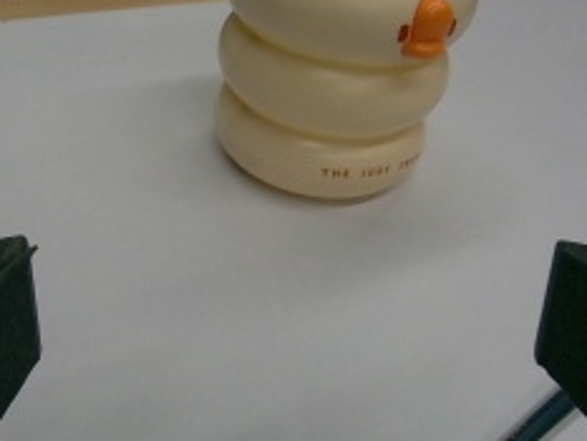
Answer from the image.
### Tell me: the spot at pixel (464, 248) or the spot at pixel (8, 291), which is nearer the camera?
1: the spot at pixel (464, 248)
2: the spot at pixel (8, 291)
2: the spot at pixel (8, 291)

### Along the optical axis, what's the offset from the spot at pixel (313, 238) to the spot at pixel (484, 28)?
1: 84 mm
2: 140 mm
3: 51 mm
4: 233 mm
4: 233 mm

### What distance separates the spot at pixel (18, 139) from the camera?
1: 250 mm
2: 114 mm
1: 250 mm

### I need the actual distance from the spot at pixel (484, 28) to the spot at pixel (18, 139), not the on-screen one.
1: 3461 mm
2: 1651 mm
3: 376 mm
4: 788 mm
3: 376 mm

